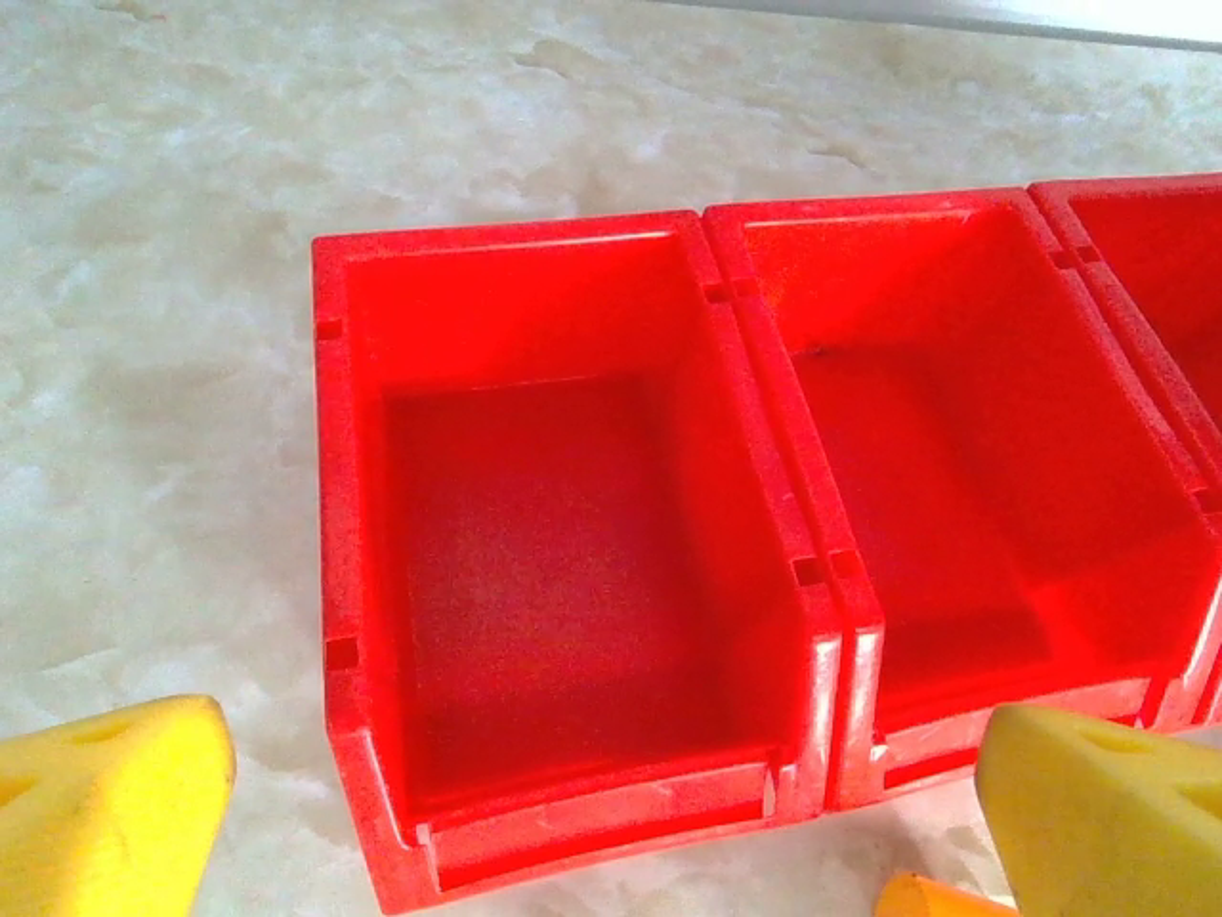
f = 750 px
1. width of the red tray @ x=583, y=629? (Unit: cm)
roughly 11.9 cm
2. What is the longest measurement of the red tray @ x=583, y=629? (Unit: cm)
roughly 18.1 cm
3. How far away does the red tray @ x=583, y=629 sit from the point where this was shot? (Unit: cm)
roughly 25.2 cm
